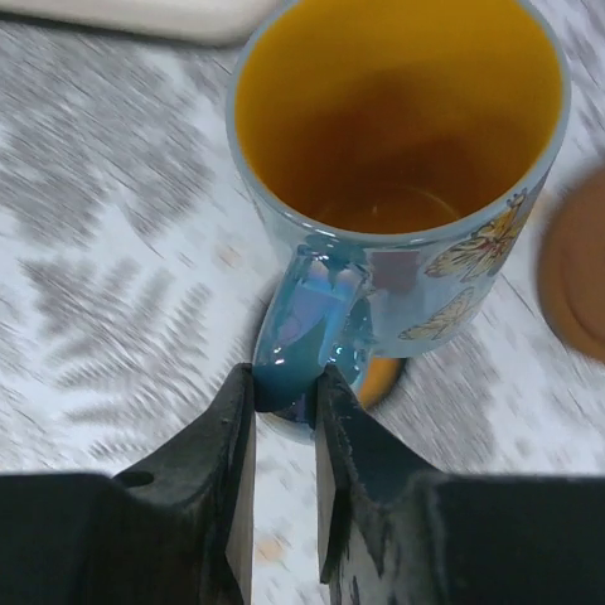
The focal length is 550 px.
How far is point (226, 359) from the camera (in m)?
0.272
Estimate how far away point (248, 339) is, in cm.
27.0
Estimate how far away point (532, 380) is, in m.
0.278
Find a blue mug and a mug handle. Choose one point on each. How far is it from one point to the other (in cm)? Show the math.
Blue mug: pixel (401, 95), depth ≈ 16.4 cm
Mug handle: pixel (316, 322), depth ≈ 12.8 cm
Offset in the image plane ≈ 7.3 cm
Depth offset = 16.4 - 12.8 = 3.6 cm
Total distance = sqrt(offset in the image plane^2 + depth offset^2) = sqrt(7.3^2 + 3.6^2) = 8.1 cm
